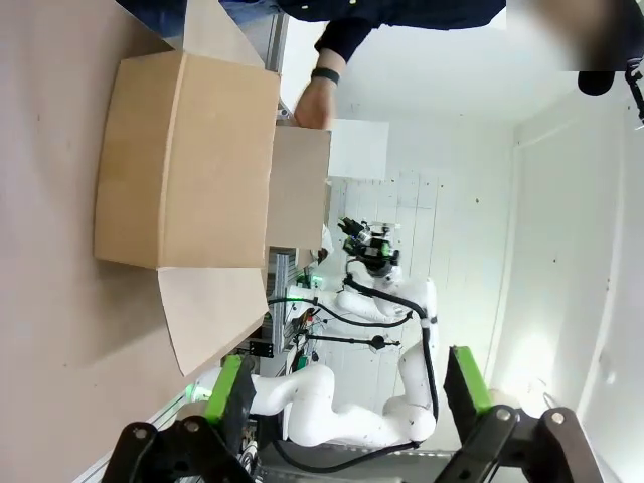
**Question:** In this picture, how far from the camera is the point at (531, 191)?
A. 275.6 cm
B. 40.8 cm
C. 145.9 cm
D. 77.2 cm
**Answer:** A

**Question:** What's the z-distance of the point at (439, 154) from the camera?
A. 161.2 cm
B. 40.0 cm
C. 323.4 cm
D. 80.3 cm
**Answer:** C

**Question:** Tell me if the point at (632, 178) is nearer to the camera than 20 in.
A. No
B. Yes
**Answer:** A

